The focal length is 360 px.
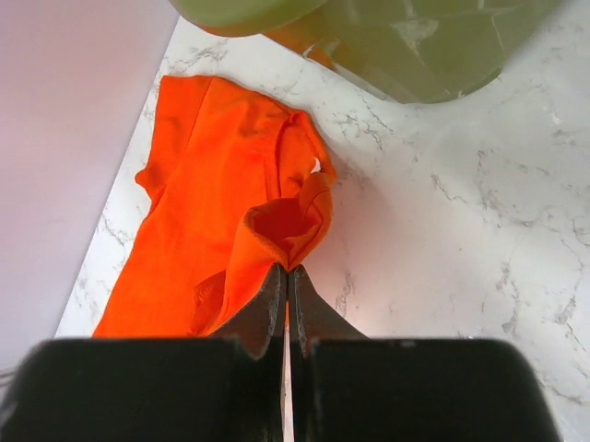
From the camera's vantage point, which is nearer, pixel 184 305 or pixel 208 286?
pixel 208 286

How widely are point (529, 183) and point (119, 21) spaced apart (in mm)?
465

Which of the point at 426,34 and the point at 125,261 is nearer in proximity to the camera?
the point at 426,34

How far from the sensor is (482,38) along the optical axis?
0.164 metres

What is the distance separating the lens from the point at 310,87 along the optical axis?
0.312 metres

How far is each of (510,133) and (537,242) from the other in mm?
65

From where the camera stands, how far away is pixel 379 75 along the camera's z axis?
186mm

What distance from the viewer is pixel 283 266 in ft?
0.461

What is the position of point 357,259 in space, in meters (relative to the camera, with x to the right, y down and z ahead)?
(0.049, 0.029, 0.279)

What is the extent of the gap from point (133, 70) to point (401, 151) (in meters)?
0.398

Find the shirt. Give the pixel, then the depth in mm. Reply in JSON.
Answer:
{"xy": [221, 203], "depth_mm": 369}

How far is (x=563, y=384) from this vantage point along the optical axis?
0.192 meters

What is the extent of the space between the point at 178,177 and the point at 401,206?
0.913ft

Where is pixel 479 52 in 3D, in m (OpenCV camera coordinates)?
(0.092, -0.083, 0.176)

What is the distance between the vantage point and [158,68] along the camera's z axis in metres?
0.494

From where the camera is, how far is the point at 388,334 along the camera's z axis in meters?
0.260

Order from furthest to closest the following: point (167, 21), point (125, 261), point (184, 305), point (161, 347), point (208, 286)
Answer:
point (125, 261) > point (167, 21) > point (184, 305) > point (208, 286) > point (161, 347)

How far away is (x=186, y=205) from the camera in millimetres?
423
